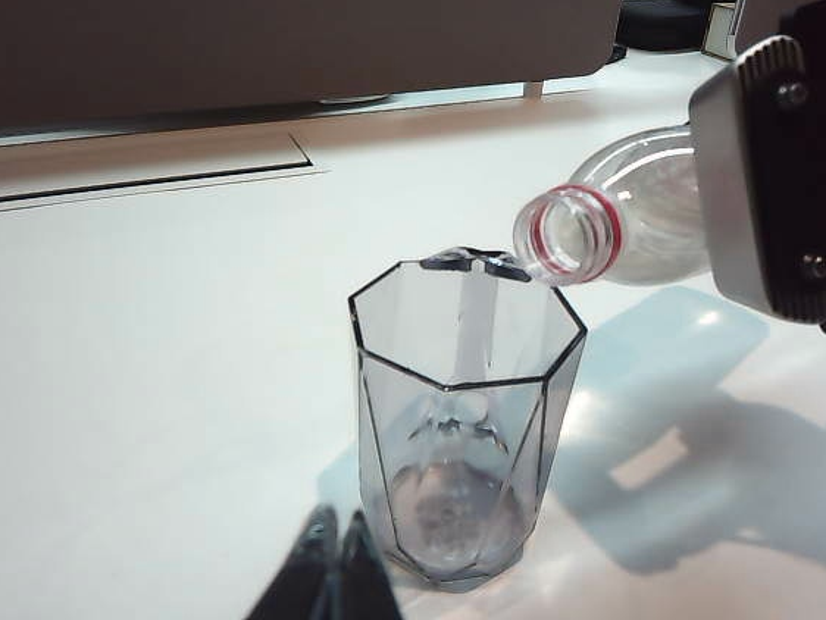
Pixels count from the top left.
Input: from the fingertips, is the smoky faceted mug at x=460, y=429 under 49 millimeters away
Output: no
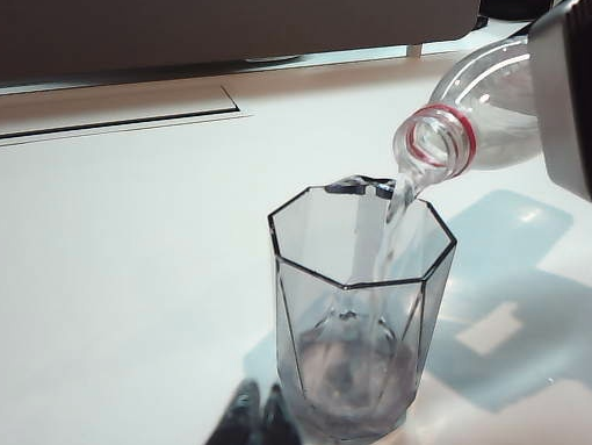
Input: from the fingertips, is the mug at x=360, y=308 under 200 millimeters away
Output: yes
